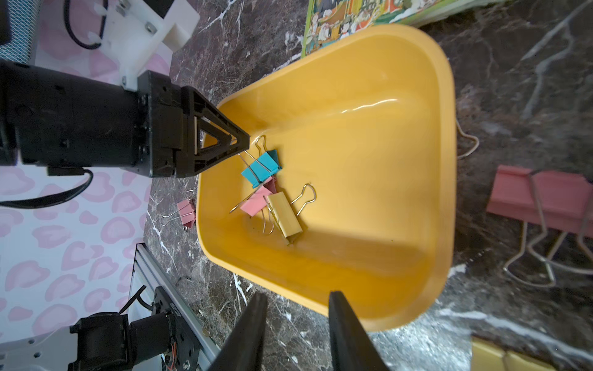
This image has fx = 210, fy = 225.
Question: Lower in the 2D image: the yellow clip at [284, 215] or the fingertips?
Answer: The fingertips.

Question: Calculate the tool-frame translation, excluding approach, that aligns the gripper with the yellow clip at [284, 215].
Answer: Left 0.012 meters and down 0.036 meters.

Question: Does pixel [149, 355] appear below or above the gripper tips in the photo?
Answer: Below.

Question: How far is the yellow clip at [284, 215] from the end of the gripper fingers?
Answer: Around 0.127 meters.

